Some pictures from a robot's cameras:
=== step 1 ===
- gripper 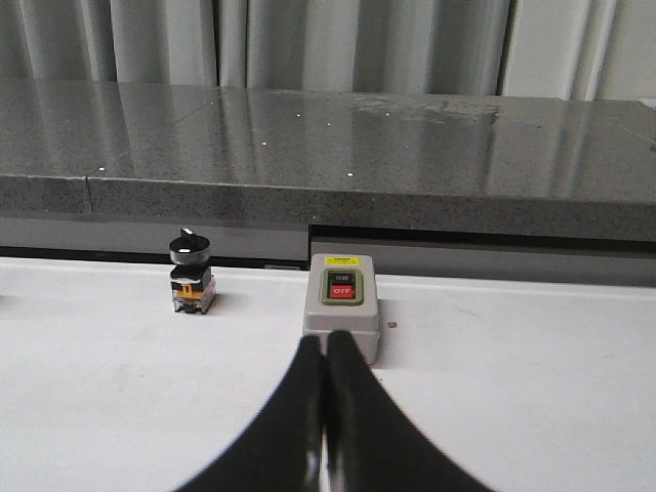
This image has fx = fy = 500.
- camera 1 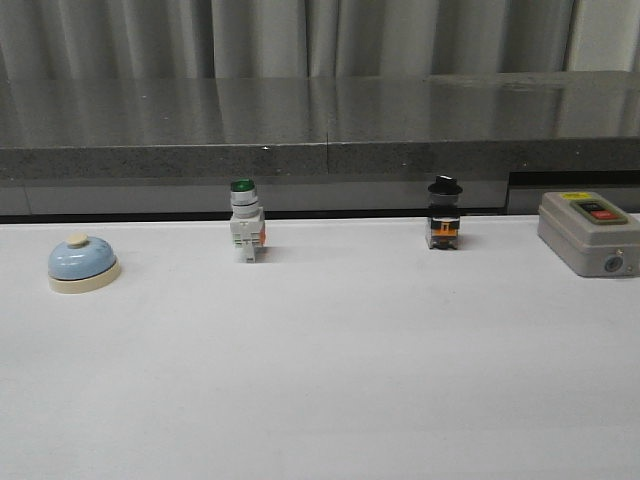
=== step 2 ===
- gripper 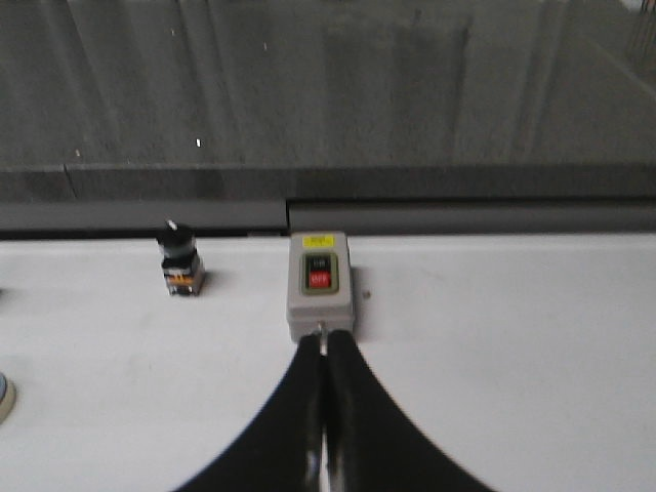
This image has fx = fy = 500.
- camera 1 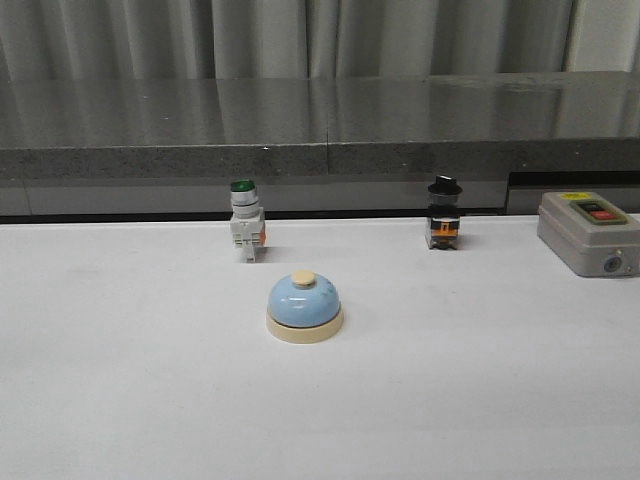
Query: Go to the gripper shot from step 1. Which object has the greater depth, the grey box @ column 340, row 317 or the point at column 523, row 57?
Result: point at column 523, row 57
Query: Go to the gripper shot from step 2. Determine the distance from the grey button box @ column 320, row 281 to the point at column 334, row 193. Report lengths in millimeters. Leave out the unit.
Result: 125
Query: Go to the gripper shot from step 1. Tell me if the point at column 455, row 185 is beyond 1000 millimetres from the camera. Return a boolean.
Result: False
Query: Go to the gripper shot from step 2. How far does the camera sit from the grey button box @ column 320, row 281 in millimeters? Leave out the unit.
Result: 450
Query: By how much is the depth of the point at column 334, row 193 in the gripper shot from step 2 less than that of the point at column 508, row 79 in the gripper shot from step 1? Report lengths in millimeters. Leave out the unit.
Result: 498
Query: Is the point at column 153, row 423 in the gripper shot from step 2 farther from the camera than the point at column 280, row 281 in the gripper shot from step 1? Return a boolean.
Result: False
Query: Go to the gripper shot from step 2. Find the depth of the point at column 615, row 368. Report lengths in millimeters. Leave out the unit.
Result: 433
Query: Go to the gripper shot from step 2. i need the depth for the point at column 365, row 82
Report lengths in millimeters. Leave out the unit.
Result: 696
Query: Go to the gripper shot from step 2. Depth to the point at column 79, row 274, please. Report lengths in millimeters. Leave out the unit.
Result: 538
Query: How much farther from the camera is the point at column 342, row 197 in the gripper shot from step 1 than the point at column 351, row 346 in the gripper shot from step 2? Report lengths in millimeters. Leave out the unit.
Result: 395
